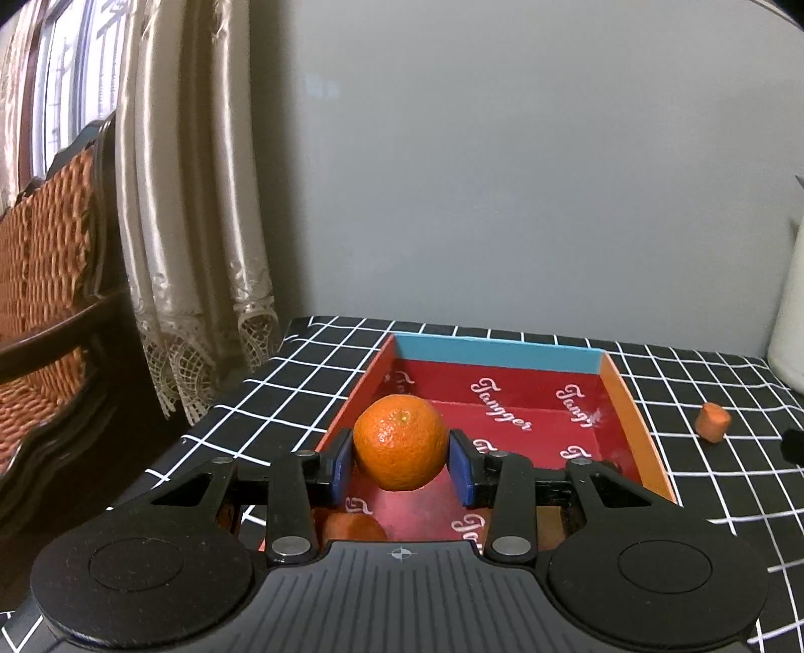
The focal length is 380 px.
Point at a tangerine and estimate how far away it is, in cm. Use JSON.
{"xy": [400, 436], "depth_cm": 12.4}
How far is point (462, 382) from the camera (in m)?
0.290
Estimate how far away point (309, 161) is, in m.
0.464
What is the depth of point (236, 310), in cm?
50.7
